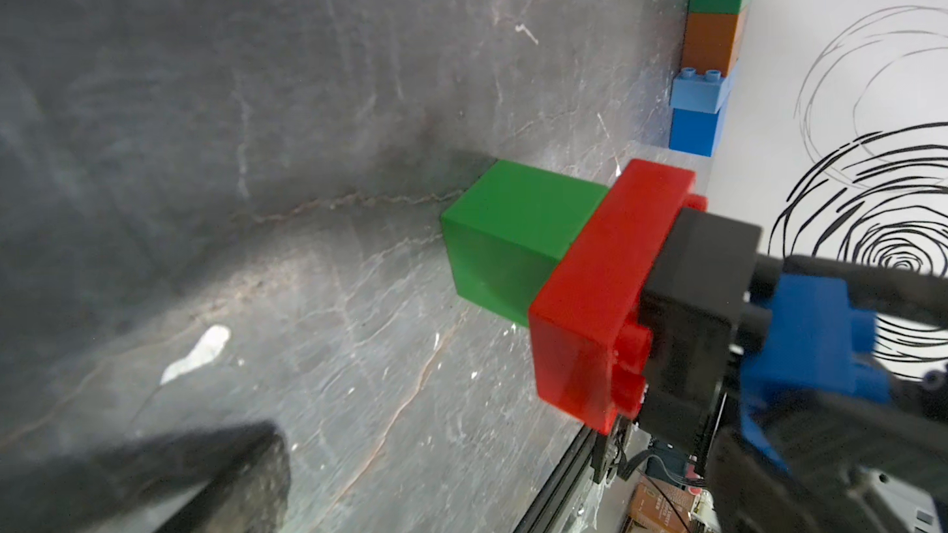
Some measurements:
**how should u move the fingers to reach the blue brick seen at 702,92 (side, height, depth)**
Right: 14.3 centimeters / up: 1.5 centimeters / forward: 23.8 centimeters.

